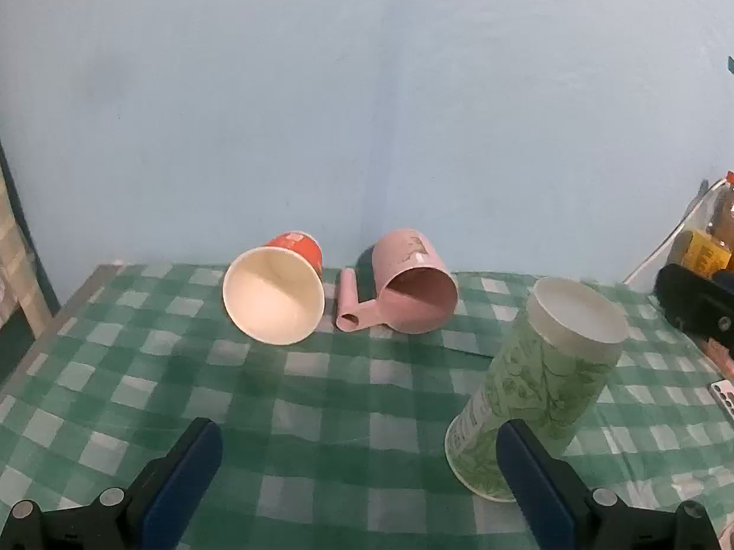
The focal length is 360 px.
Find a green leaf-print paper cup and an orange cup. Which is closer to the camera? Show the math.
Green leaf-print paper cup: at (554, 362), depth ≈ 15.5 cm
Orange cup: at (272, 290), depth ≈ 33.2 cm
Comparison: 15.5 < 33.2
Closer to the camera: green leaf-print paper cup
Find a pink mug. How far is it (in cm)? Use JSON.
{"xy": [417, 295], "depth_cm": 37.3}
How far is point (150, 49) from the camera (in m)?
0.26
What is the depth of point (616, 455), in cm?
23.7
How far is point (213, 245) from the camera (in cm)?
41.4
